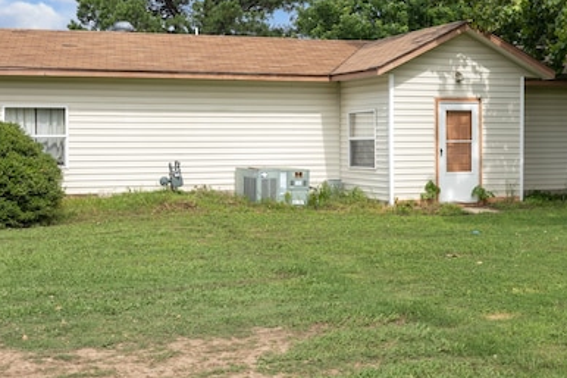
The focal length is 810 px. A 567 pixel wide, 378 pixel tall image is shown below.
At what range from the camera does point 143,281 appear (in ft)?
26.8

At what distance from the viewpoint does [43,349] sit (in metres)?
5.73

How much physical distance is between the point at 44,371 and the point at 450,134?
13106mm

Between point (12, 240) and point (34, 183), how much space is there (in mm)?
1936

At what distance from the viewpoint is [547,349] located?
5479mm

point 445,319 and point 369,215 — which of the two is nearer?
point 445,319

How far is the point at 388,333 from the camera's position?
600cm

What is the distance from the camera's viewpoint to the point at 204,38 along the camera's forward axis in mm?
20219

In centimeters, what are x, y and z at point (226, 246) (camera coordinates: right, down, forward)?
(-76, 77, 1088)

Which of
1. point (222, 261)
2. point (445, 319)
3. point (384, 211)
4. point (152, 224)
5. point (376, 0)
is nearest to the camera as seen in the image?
point (445, 319)

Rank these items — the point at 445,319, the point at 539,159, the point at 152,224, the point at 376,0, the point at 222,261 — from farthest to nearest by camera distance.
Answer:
the point at 376,0 > the point at 539,159 > the point at 152,224 > the point at 222,261 > the point at 445,319

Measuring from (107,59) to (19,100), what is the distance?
203 centimetres

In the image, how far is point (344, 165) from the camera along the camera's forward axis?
18.8 metres

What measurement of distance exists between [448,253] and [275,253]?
85.2 inches

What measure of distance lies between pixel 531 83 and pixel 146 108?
8750 mm

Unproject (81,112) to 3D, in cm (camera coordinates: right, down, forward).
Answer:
(-426, -161, 1708)

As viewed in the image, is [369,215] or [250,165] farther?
[250,165]

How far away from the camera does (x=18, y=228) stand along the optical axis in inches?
510

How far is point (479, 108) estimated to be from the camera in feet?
56.3

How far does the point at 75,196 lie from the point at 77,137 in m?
1.24

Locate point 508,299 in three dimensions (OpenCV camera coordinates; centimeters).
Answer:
(199, 97, 720)

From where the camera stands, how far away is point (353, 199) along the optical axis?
17493mm
